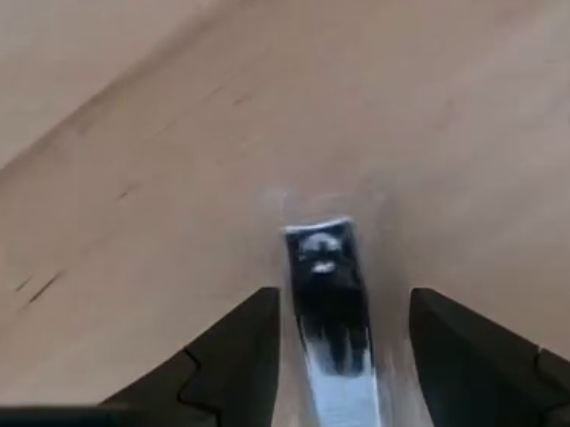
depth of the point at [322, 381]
117 mm
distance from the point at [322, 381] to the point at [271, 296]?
30 mm
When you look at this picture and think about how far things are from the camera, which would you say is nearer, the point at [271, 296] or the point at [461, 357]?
The point at [461, 357]
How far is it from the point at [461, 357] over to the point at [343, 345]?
42 mm
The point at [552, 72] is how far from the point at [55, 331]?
137 mm
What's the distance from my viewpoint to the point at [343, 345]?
115 mm
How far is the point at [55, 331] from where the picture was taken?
129 mm
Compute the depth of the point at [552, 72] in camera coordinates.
112 mm
